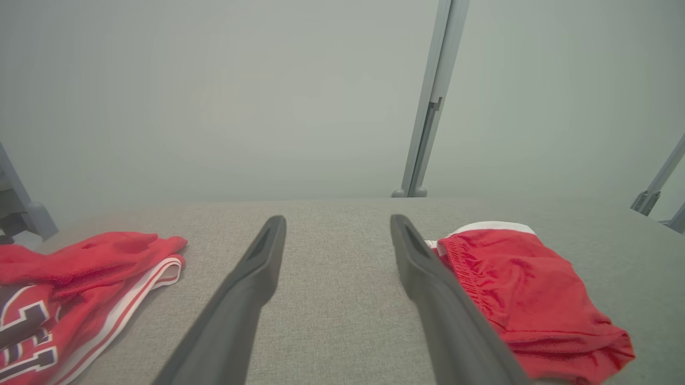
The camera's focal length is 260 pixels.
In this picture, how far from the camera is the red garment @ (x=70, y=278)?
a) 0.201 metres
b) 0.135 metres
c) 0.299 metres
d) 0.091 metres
a
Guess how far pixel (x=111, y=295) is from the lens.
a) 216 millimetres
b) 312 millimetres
a
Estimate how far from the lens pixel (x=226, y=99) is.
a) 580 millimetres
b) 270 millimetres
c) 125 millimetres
a
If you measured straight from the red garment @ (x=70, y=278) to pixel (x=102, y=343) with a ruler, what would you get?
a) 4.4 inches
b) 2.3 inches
b
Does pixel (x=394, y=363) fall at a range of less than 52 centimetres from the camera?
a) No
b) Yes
b
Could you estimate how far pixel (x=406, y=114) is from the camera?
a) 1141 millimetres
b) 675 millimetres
b
